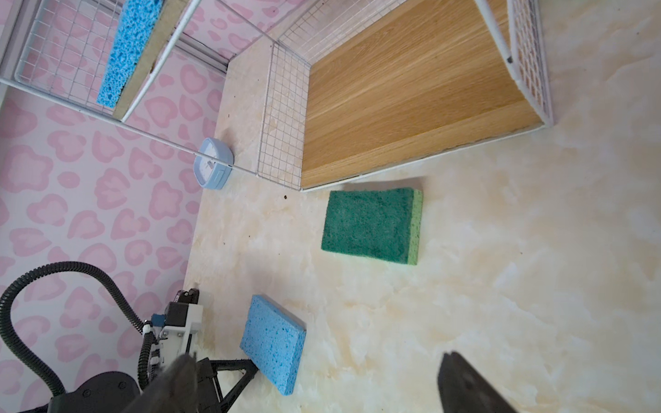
So how far away from us is point (x=23, y=141) in this picture?
~57.1 cm

Say how much deeper point (x=415, y=50) sits than point (x=544, y=262).
~10.5 cm

Checking: how far is point (x=23, y=141) from point (x=544, y=262)?
~84.6 cm

Distance between point (x=69, y=334) and point (x=631, y=124) please
~90.5 cm

Distance, point (x=415, y=50) to point (x=474, y=379)?
~33.4 cm

So how far away from us is point (x=471, y=46) in this picture?
~29.6 cm

